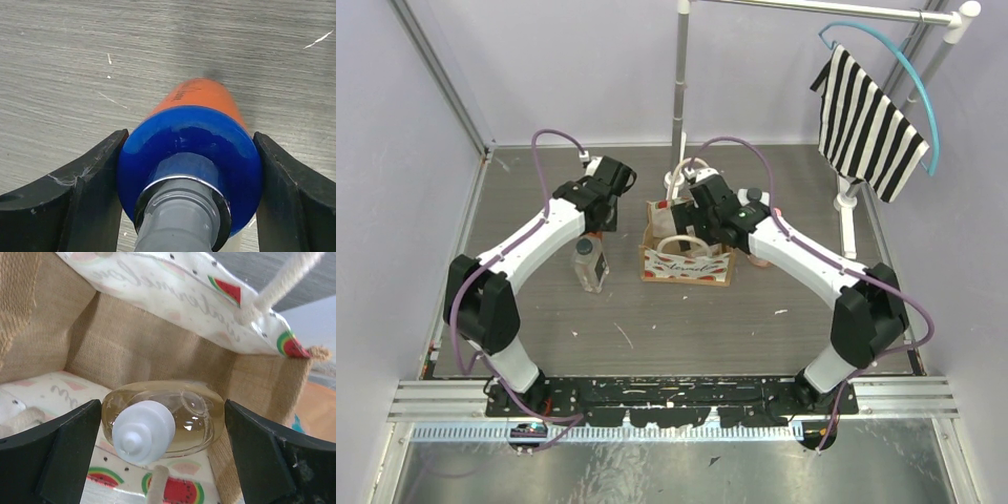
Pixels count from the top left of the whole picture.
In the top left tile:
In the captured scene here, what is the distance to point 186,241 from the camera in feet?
0.269

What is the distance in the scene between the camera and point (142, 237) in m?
0.089

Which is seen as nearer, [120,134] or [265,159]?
[265,159]

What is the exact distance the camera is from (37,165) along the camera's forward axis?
1.194 feet

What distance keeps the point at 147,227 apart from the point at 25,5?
305 millimetres

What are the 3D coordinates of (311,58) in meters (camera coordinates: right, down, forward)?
(0.116, -0.054, 0.245)

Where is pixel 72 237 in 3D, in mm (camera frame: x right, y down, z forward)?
(-23, 27, 82)

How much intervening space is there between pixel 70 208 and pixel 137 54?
0.229 meters

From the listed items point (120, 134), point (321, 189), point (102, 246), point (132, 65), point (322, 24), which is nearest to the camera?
point (321, 189)

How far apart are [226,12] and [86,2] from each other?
5.24 inches

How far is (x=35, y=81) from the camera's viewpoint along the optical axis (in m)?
0.337

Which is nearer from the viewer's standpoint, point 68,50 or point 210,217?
point 210,217

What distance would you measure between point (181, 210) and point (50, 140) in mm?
289

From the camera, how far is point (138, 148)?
0.388 feet

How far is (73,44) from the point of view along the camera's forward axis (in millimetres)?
312

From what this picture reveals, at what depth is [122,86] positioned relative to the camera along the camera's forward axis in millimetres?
306

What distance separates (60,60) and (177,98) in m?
0.209

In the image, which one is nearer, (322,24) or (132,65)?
(322,24)

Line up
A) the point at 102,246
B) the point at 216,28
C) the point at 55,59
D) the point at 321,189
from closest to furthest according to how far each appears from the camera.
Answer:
1. the point at 321,189
2. the point at 102,246
3. the point at 216,28
4. the point at 55,59

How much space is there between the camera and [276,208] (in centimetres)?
9.5

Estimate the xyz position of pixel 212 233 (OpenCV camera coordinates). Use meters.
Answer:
(0.013, 0.032, 0.097)

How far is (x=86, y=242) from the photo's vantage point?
93 mm

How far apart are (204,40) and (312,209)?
0.220 metres
